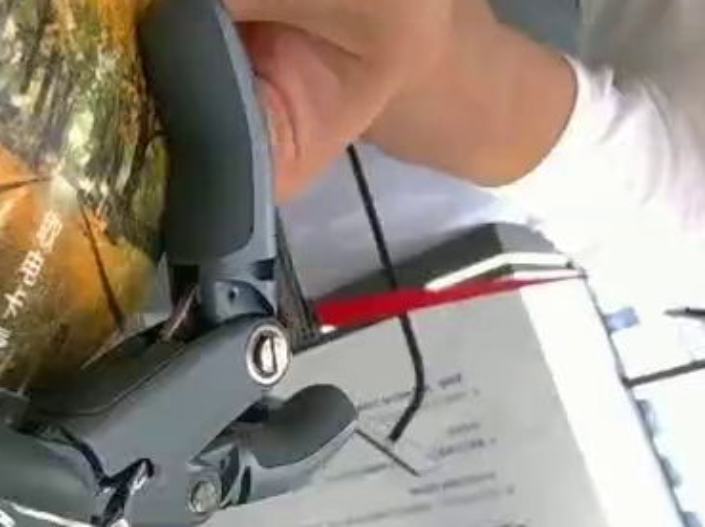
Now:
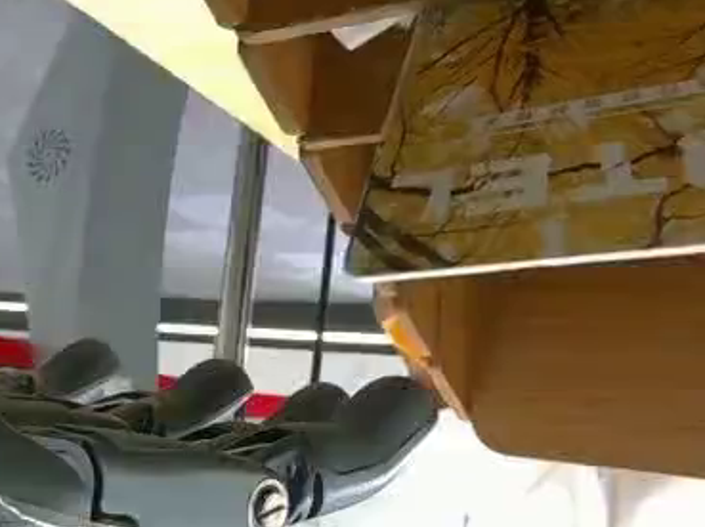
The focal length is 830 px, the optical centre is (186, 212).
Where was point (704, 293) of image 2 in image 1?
out of view
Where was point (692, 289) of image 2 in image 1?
out of view
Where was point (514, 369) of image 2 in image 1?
out of view
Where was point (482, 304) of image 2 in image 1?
out of view
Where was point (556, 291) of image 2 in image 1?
out of view
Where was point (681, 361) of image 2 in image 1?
out of view
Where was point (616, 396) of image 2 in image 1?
out of view
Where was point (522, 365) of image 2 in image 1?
out of view
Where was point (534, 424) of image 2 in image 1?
out of view
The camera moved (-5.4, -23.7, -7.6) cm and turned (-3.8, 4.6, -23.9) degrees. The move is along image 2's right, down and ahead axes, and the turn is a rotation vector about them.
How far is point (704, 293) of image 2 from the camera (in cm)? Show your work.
Same point in image 1: out of view, so can't triangulate
Estimated depth ≈ 20.1 cm
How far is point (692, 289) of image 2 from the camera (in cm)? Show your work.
Same point in image 1: out of view, so can't triangulate
Estimated depth ≈ 20.3 cm
